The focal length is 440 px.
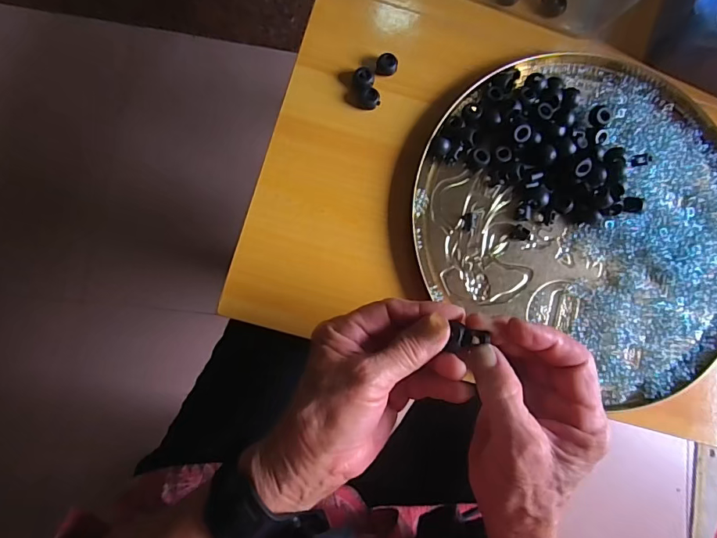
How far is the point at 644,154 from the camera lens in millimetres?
358

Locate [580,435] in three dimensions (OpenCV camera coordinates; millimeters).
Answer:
(122, 91, 237)

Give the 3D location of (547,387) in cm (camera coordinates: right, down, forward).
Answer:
(11.3, 7.0, 25.8)

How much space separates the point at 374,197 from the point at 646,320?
24.7 cm

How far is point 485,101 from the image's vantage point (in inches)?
14.30

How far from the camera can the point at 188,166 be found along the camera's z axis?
0.999 metres

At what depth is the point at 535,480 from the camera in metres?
0.233

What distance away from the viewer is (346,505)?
37.8cm

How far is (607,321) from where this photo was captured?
13.95 inches

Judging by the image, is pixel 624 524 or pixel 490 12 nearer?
pixel 490 12

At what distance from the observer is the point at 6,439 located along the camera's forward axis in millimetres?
1742

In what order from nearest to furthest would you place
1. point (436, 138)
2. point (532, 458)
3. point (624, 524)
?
point (532, 458) → point (436, 138) → point (624, 524)

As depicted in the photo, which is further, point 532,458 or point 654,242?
point 654,242

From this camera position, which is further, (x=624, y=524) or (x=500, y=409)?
(x=624, y=524)

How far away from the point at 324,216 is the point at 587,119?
24.1 centimetres

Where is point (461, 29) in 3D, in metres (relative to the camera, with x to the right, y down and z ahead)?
(0.091, -0.211, 0.383)

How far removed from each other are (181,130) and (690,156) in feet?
2.980

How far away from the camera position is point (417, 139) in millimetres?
355

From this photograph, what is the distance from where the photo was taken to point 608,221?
35.9 cm

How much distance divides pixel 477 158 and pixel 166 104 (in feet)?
2.594

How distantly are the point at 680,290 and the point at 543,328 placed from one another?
198mm

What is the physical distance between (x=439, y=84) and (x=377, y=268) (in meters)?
0.168

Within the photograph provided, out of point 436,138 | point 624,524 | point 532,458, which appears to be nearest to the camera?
point 532,458
